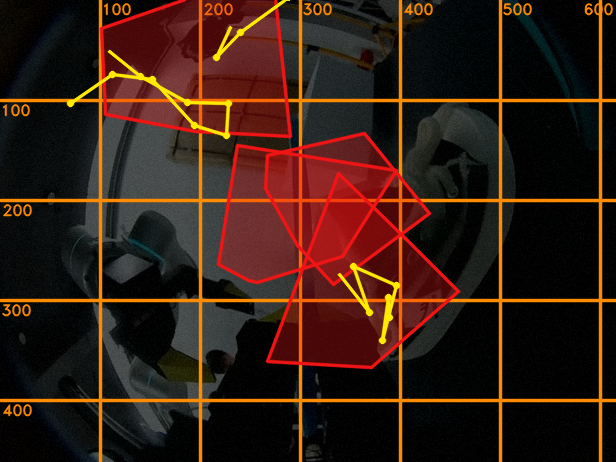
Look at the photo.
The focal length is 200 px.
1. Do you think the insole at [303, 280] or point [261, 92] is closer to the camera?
the insole at [303, 280]
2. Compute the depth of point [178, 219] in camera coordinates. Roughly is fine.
1399 mm
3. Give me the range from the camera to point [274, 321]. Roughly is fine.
87 mm
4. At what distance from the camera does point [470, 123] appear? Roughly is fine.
98 mm
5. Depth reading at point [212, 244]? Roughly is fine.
1477 mm
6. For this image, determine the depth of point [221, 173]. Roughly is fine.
1435 mm
